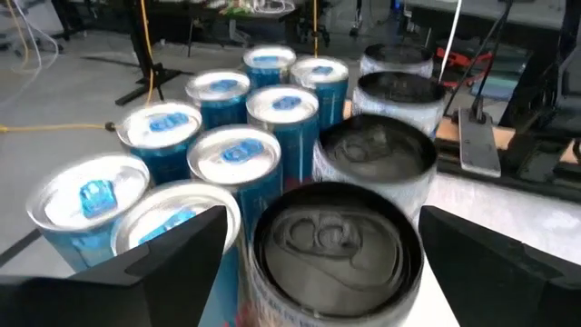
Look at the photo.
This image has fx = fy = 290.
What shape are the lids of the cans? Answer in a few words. Round, like discs
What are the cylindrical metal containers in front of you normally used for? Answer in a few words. Holding drinks
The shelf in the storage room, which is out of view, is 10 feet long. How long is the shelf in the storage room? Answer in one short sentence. The shelf in the storage room is 10 feet long.
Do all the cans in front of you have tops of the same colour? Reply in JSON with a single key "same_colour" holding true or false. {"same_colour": false}
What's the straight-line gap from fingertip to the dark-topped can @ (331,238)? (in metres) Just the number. 0.016
